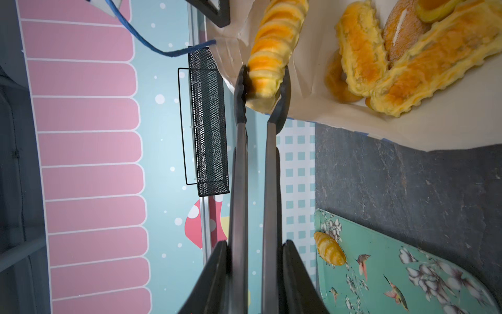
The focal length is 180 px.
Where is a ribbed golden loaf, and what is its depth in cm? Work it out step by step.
Location: (274, 46)
Endpoints: (253, 45), (290, 58)
Size in pixels = √((290 - 253)² + (58 - 45)²) = 39 px
Physical size ≈ 3.8 cm
Depth = focal length × physical size / size in pixels = 180 × 3.8 / 39 = 17.5 cm
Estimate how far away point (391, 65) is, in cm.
28.5
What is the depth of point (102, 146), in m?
0.59
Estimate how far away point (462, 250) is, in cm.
25.2
